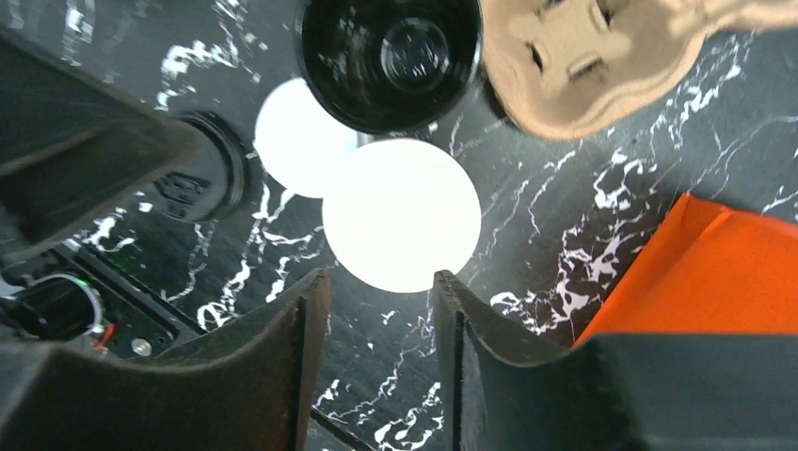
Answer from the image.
**What distance along the pointing axis separates the jaws from the black cup @ (389,51)? A rough figure will do.**
In the pointing direction, the distance still to close between the jaws and the black cup @ (389,51) is 7 in.

